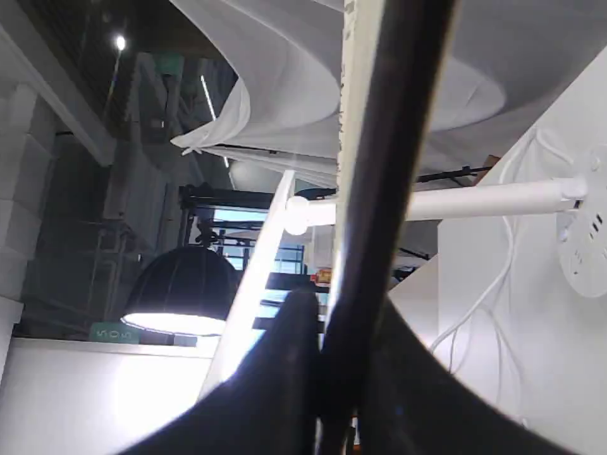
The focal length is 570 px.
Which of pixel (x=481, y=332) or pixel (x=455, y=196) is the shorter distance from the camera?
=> Pixel (x=455, y=196)
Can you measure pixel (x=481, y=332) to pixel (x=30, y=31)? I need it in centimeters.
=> 421.4 cm
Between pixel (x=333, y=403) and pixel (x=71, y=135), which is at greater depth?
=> Pixel (x=71, y=135)
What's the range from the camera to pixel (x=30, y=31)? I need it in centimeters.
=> 415.6 cm
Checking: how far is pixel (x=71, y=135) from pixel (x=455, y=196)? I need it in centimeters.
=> 517.2 cm
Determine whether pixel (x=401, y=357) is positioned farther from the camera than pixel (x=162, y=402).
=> No
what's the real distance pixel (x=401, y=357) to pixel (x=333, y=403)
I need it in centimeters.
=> 1.9 cm
